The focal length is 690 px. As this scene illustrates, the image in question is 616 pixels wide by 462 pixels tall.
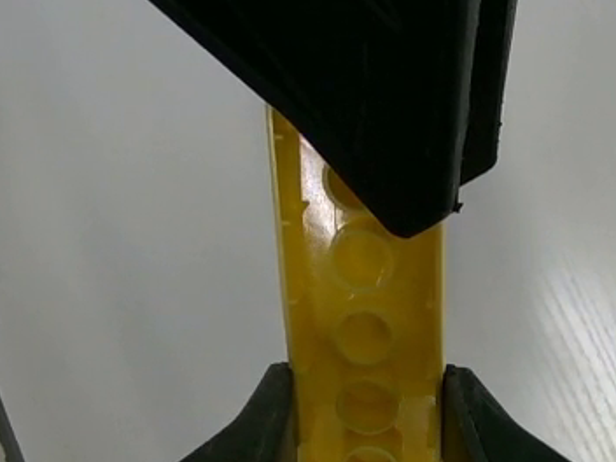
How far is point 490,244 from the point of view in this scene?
1.013ft

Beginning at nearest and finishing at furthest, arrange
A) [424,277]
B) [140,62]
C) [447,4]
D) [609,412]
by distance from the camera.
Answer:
[447,4] → [424,277] → [609,412] → [140,62]

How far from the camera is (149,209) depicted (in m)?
0.360

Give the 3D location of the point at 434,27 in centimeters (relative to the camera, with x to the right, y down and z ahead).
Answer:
(1.8, -2.9, 9.8)

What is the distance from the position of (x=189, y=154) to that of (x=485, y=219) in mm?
150

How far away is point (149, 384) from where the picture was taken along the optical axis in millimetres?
354

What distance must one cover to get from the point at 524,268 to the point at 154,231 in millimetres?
183

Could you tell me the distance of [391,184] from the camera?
116mm

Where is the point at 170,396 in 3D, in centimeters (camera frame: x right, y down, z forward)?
(-6.8, 8.3, 35.0)

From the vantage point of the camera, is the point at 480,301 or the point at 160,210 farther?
the point at 160,210

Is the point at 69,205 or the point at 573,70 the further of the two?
the point at 69,205

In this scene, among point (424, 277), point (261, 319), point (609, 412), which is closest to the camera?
point (424, 277)

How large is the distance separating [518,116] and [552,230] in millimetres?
54

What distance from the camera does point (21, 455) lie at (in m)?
0.373

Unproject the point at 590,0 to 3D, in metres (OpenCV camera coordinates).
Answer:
(0.127, -0.103, 0.303)

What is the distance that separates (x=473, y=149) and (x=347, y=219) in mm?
27

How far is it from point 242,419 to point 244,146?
248mm

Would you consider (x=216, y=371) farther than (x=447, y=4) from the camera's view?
Yes

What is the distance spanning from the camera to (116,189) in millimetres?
366

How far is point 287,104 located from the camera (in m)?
0.112

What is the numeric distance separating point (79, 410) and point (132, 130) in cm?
14.7

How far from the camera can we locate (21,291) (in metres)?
0.379

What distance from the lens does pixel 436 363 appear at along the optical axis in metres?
0.134
